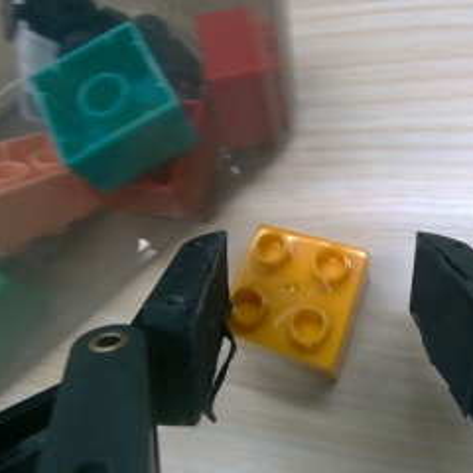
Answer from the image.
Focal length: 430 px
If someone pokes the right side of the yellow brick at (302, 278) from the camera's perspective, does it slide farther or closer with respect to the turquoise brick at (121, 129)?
Closer
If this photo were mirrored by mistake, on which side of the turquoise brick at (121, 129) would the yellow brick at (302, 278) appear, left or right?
Left
